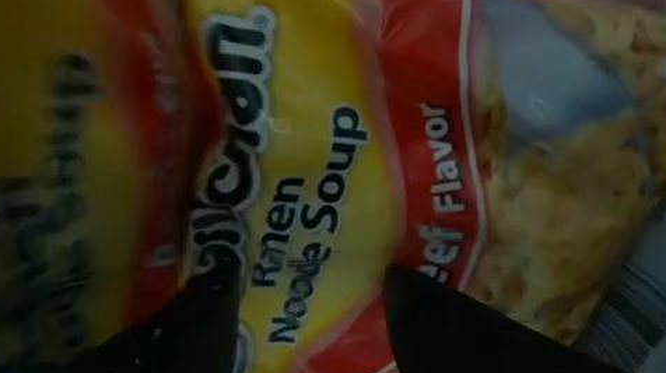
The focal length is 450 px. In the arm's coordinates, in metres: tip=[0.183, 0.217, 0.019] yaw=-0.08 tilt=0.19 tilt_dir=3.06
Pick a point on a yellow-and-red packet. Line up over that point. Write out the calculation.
Yellow-and-red packet: pixel (315, 232)
Where the gripper would land: (318, 287)
Error right in the picture ≈ -0.001 m
Error up in the picture ≈ 0.015 m
Picture right, in the arm's axes = (cos(yaw), sin(yaw)) = (cos(-0.08), sin(-0.08)) = (0.997, -0.080)
Picture up, in the arm's axes = (-sin(yaw), cos(yaw)) = (0.080, 0.997)
Move = error right × picture right + error up × picture up = -0.001 × (0.997, -0.080) + 0.015 × (0.080, 0.997) = (0.000, 0.015) m
Goal = tip + move = (0.183, 0.217) + (0.000, 0.015) = (0.183, 0.232) m
Distance to move = √(0.000² + 0.015²) = 0.015 m
Lined up before the move (within 0.02 m)? 0.015 < 0.02, so yes
